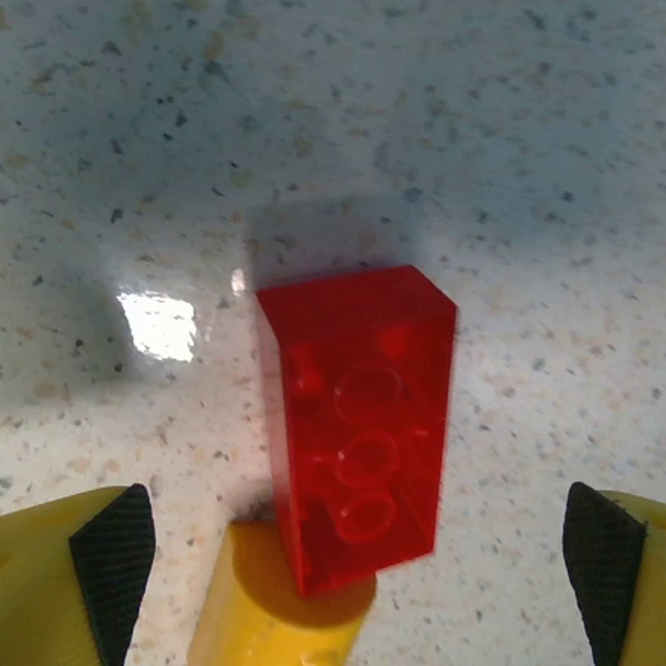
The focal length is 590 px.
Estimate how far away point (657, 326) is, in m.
0.159
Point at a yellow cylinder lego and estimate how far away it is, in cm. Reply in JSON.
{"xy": [291, 607], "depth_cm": 12.0}
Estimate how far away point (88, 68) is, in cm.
8.5
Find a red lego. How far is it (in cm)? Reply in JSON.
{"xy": [359, 424], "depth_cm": 10.6}
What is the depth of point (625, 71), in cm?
11.8
